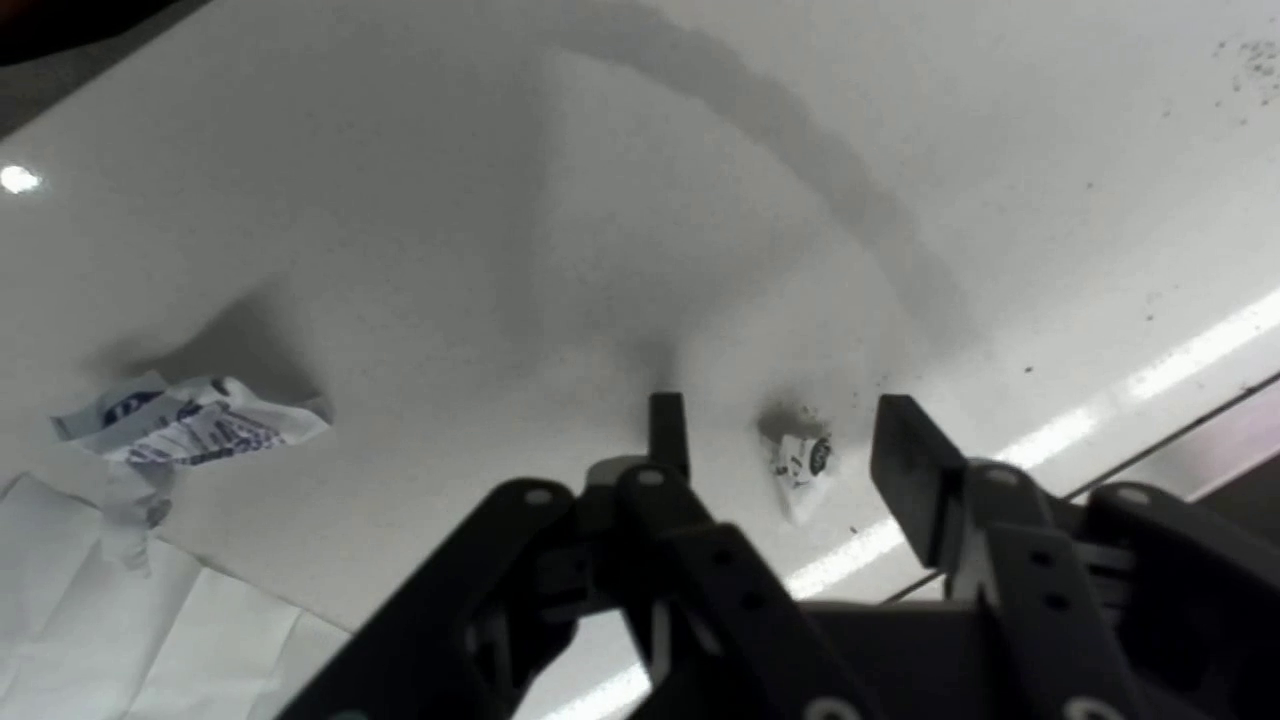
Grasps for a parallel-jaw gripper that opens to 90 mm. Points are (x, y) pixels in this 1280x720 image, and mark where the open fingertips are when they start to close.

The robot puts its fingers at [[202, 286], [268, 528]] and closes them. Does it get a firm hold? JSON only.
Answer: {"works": true}

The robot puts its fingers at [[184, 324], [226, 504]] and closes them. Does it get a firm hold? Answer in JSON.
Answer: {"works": true}

